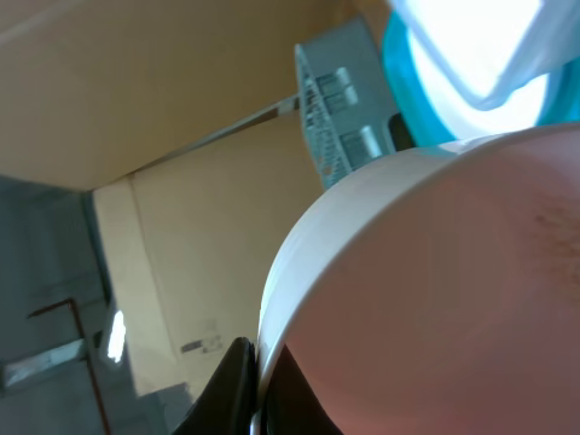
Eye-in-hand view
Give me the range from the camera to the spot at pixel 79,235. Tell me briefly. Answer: From where the picture was taken, the spot at pixel 79,235 is about 2.813 m away.
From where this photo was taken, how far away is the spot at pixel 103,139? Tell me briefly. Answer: The estimated depth of the spot at pixel 103,139 from the camera is 0.821 m.
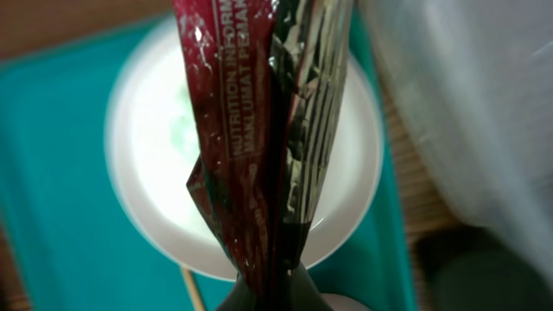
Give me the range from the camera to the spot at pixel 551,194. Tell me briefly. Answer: From where the picture was taken, the spot at pixel 551,194 is about 0.184 m away.
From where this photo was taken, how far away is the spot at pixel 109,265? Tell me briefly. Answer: The estimated depth of the spot at pixel 109,265 from the camera is 0.234 m.
